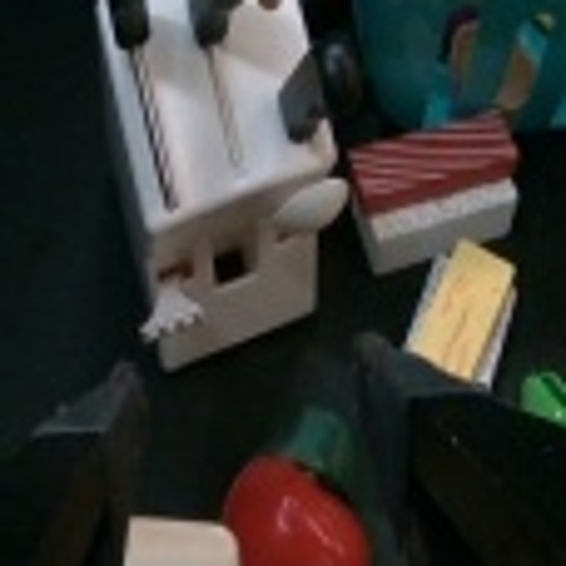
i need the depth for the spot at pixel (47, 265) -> about 13.3 in
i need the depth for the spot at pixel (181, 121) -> about 9.6 in
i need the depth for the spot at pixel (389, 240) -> about 12.6 in
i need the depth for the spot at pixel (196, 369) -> about 12.4 in
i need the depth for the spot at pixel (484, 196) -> about 12.9 in
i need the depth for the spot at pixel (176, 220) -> about 9.7 in
